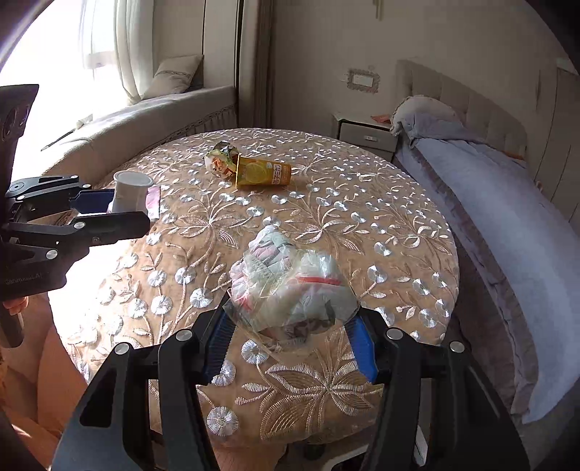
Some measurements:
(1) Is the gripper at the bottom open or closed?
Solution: Partly open, around an object
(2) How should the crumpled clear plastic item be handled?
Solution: Grip it gently, without tearing it
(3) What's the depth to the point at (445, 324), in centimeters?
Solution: 18 centimetres.
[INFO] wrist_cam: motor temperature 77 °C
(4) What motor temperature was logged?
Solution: 77 °C
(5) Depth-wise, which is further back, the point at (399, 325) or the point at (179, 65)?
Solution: The point at (179, 65).
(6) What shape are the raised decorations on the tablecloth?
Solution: They are shaped like flowers and leaves.
